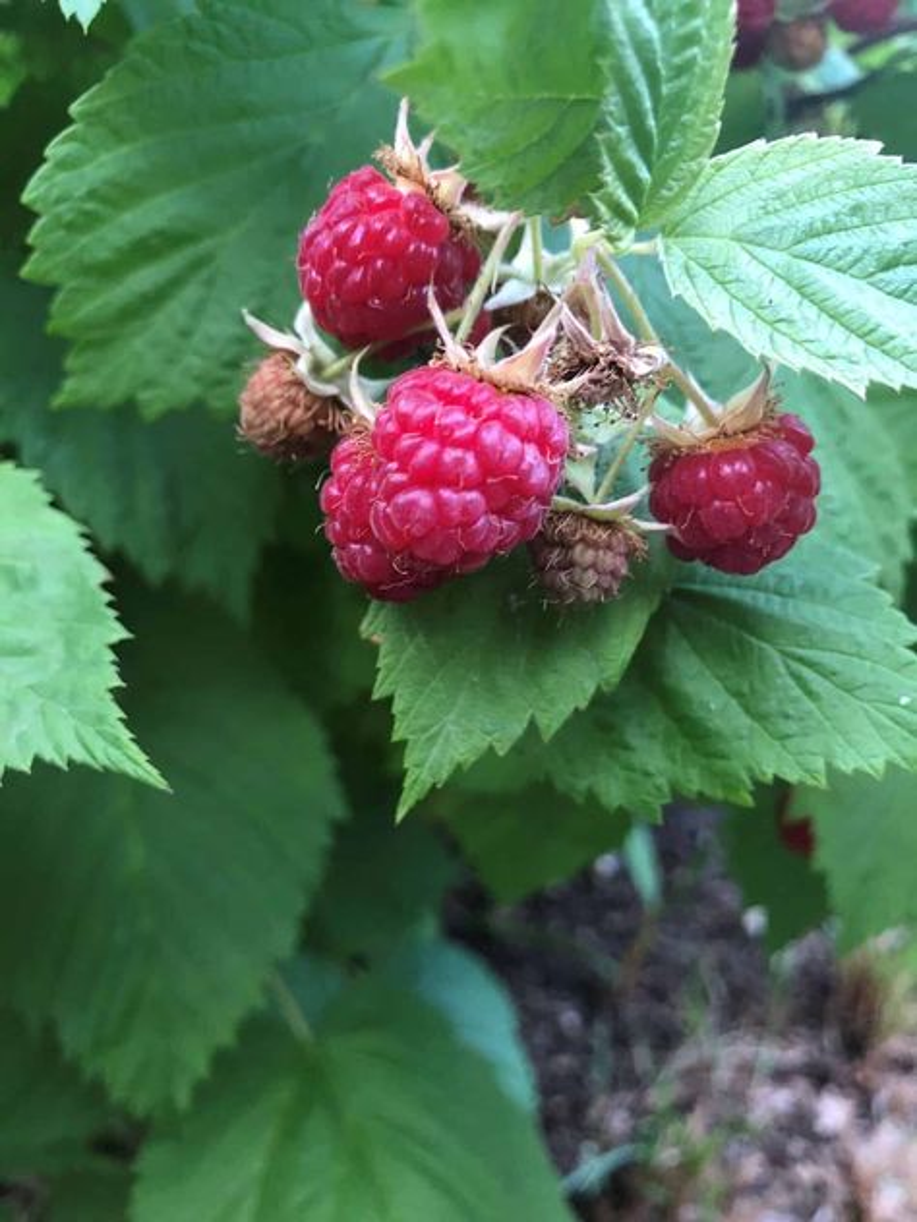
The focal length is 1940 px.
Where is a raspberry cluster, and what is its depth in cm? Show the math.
Position in the image: (502, 407)
Endpoints: (246, 314), (792, 546)
Apparent size = √((792 - 246)² + (546 - 314)²) = 593 px
Actual size ≈ 6.2 cm
Depth = focal length · actual size / apparent size = 1940 · 6.2 / 593 = 20.3 cm
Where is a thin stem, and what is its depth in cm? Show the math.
Position in the image: (654, 339)
Endpoints: (598, 248), (714, 426)
Apparent size = √((714 - 598)² + (426 - 248)²) = 212 px
Actual size ≈ 2.2 cm
Depth = focal length · actual size / apparent size = 1940 · 2.2 / 212 = 20.1 cm
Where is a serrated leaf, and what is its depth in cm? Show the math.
Position in the image: (496, 668)
Endpoints: (395, 706), (658, 598)
Apparent size = √((658 - 395)² + (706 - 598)²) = 284 px
Actual size ≈ 3.1 cm
Depth = focal length · actual size / apparent size = 1940 · 3.1 / 284 = 21.2 cm
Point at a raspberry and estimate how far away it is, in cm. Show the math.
Position in the image: (463, 468)
Endpoints: (409, 563), (505, 391)
Apparent size = √((505 - 409)² + (563 - 391)²) = 197 px
Actual size ≈ 1.9 cm
Depth = focal length · actual size / apparent size = 1940 · 1.9 / 197 = 18.7 cm
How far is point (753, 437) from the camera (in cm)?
20.9
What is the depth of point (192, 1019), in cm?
30.8
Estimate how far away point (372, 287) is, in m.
0.204
